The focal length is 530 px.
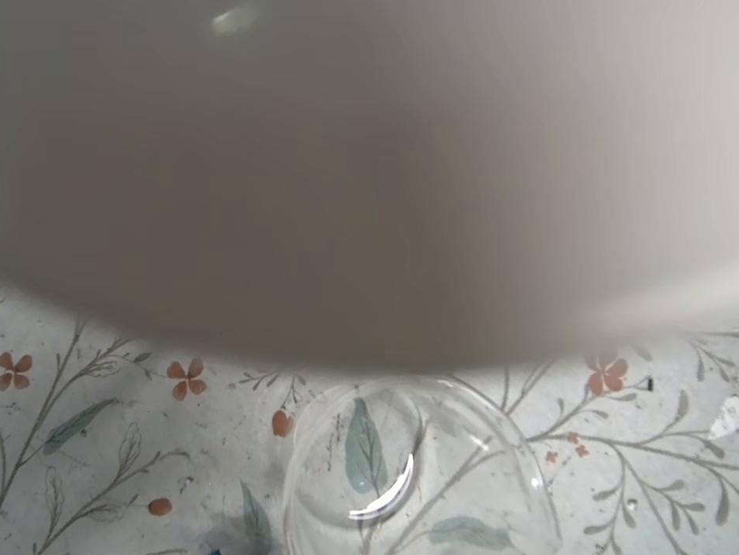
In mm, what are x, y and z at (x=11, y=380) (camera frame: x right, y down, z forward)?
(-127, 34, 163)

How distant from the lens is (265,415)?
0.181m

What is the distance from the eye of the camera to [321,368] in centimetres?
18.7

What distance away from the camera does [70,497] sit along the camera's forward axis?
0.534ft

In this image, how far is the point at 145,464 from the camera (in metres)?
0.170

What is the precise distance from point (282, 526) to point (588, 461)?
108 mm

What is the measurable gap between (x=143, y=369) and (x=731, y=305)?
209 millimetres

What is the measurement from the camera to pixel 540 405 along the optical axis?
0.660 ft

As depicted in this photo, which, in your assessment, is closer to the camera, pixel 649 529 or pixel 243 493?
pixel 243 493

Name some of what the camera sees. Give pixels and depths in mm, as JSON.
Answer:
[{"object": "round flask", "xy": [414, 500], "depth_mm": 188}]

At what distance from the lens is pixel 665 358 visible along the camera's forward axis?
21.3 cm

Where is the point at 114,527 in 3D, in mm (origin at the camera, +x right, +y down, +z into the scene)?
(-88, 81, 165)

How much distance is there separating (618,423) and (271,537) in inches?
4.95

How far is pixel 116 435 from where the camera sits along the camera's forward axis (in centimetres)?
16.9

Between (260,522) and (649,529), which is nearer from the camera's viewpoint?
(260,522)

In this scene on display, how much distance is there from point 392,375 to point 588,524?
0.081 meters

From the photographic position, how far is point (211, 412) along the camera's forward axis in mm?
177
